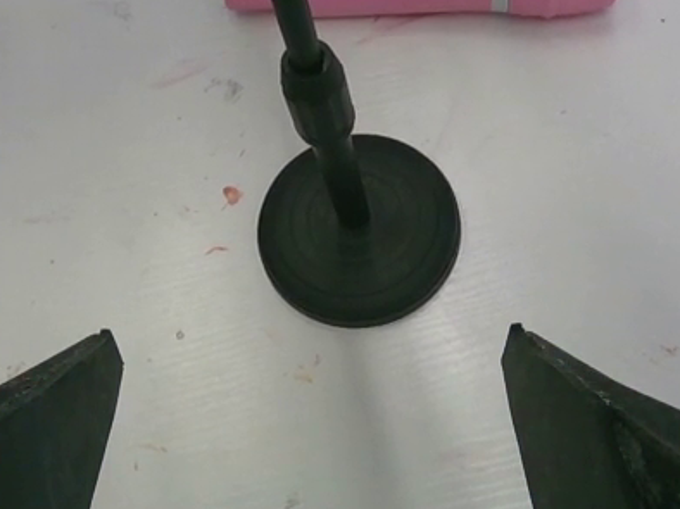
What's the distance to the spot at (333, 202) from the camera position?
[A] 33.8 centimeters
[B] 20.6 centimeters

A

From the spot at (4, 183), how far is the spot at (187, 337)?
[A] 33.8 centimeters
[B] 16.5 centimeters

B

Depth of the spot at (679, 183) from the viewer?
[A] 3.4 centimeters
[B] 35.9 centimeters
[C] 16.3 centimeters
[D] 7.4 centimeters

B

Where along the depth axis is the spot at (658, 289), counting from the camera?
[A] 16.2 centimeters
[B] 49.1 centimeters
[C] 23.5 centimeters
[D] 34.0 centimeters

D

Depth to the spot at (503, 140), please.
[A] 77.3 centimeters
[B] 19.0 centimeters
[C] 9.4 centimeters
[D] 38.3 centimeters

D

